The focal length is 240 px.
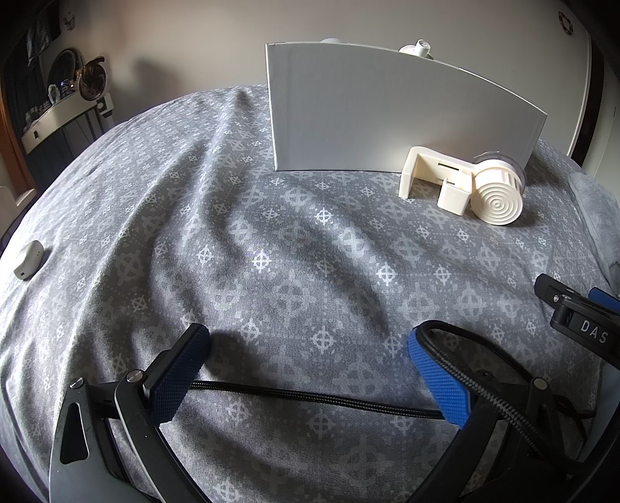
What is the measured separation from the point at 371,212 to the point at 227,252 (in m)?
0.102

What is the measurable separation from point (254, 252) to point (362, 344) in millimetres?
83

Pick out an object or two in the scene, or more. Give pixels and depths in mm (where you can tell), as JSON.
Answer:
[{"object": "fan", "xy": [93, 80]}, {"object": "white box", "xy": [388, 112], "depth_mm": 147}, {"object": "black braided cable", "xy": [310, 399]}, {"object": "small pale case", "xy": [27, 259]}, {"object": "ribbed round knob", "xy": [497, 202], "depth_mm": 140}]

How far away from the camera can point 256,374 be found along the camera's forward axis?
108mm

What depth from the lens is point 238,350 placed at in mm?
114

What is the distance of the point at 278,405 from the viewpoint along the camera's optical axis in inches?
3.89

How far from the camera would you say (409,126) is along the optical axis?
0.507 feet

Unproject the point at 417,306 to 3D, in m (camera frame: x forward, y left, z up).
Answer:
(0.125, -0.056, -0.028)

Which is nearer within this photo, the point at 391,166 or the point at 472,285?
the point at 472,285

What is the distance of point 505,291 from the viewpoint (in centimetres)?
12.6

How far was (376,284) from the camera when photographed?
0.134 metres

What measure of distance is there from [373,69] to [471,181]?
0.350 ft

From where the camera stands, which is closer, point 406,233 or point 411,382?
point 411,382

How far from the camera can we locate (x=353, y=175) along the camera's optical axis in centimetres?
18.8

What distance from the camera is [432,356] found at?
8.7 centimetres

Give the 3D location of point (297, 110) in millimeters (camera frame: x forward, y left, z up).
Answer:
(149, 15, 105)

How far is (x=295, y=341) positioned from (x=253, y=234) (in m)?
0.075
